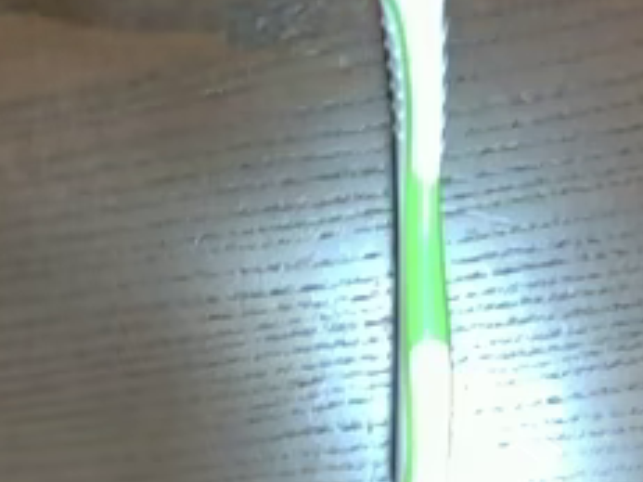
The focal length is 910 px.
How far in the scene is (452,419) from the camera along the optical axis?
181mm

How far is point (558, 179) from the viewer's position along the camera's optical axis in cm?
16.0

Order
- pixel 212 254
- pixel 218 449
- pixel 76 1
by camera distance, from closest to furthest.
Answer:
pixel 76 1 → pixel 212 254 → pixel 218 449

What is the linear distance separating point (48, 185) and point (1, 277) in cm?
2.1

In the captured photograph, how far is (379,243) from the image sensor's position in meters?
0.17

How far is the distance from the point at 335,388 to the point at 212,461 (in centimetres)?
3.0

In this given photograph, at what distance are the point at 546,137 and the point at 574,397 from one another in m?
0.06

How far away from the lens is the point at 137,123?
0.505 ft

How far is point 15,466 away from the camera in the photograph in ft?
0.61

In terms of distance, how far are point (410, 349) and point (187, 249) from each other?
4.5 centimetres

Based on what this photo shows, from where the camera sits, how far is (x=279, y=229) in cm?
16.4

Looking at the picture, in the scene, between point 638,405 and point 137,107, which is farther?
point 638,405

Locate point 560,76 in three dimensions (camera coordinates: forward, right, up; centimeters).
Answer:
(15.1, 4.0, 2.8)

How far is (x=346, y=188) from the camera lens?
0.525ft

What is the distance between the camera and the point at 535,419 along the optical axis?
0.18 m

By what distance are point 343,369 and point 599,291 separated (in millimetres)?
50

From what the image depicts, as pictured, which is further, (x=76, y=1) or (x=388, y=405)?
(x=388, y=405)

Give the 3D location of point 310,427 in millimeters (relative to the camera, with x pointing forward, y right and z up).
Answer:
(183, -2, -37)

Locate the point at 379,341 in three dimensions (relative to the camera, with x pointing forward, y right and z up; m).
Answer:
(0.174, 0.011, -0.019)

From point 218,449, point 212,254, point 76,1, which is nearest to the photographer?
point 76,1

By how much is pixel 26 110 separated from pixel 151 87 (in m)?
0.02

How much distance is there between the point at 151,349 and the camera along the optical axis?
0.17 meters

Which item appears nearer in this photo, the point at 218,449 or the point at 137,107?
the point at 137,107
